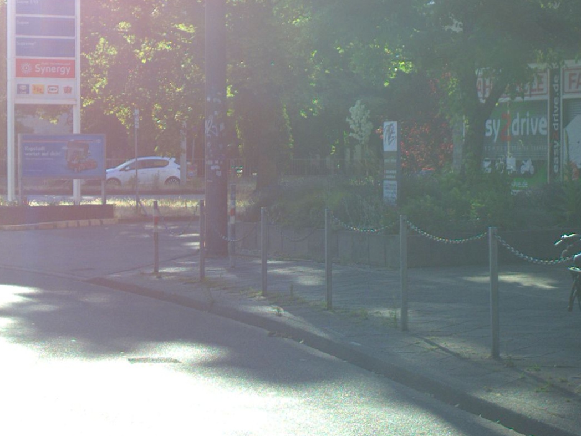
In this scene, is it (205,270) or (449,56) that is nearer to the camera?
(205,270)

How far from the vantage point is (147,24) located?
50.6 meters

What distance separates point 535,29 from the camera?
26124mm

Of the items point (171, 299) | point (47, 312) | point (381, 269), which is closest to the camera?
point (47, 312)

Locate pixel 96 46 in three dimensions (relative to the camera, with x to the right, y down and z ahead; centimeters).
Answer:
(-473, -415, 4613)

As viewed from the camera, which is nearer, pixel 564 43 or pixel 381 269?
pixel 381 269

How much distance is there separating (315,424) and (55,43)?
3525cm

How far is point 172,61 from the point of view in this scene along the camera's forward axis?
5151 centimetres

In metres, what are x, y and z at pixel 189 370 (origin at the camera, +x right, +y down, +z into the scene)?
(-0.76, 1.14, 14.39)

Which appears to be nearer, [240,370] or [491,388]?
[491,388]

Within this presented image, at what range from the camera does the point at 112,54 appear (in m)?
51.3

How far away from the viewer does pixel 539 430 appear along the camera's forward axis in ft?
35.2

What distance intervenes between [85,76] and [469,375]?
33809mm

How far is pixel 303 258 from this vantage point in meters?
26.9

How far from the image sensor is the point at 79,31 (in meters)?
45.9

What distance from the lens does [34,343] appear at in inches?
640

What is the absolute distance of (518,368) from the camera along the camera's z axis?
518 inches

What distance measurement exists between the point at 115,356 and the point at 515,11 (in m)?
12.7

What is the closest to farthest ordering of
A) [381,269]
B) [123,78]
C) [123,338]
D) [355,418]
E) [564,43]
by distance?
1. [355,418]
2. [123,338]
3. [381,269]
4. [564,43]
5. [123,78]

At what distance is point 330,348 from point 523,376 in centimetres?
299

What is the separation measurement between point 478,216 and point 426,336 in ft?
31.9

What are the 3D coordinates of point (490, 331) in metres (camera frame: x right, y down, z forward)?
(1.69, 0.95, 16.19)

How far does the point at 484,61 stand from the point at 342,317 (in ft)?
35.1
